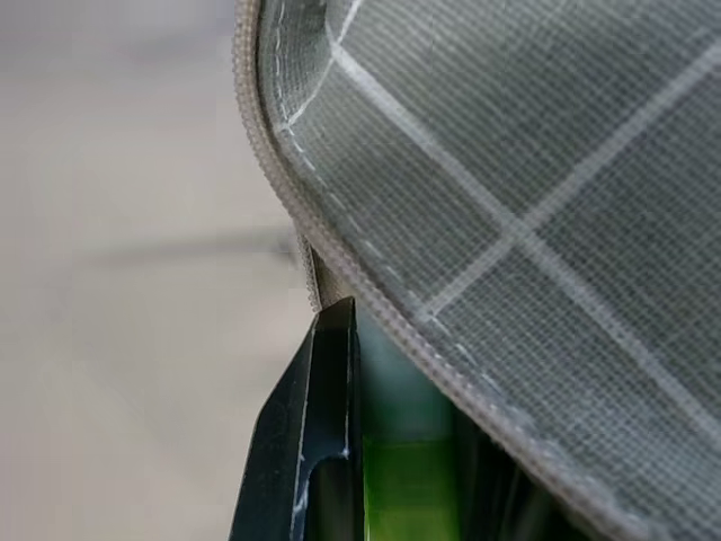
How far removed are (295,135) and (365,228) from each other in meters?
0.018

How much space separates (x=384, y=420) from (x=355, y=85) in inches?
2.18

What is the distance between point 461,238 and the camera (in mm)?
60

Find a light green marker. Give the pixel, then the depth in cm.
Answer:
(404,485), 7.6 cm

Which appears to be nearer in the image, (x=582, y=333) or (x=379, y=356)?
(x=582, y=333)

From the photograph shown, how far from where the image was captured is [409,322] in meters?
0.059

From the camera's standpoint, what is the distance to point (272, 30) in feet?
0.212

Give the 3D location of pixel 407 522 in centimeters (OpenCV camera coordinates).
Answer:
(0.9, 4.3, 7.5)

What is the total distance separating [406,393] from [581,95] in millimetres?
54

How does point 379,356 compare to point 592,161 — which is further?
point 379,356

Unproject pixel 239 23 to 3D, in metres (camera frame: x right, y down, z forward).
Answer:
(-0.019, -0.040, 0.071)

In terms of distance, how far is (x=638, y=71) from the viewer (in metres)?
0.055

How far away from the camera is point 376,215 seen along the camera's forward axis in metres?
0.063

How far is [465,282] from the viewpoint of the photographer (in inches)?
2.38

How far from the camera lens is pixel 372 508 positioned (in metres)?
0.076

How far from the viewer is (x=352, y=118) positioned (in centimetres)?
6.4
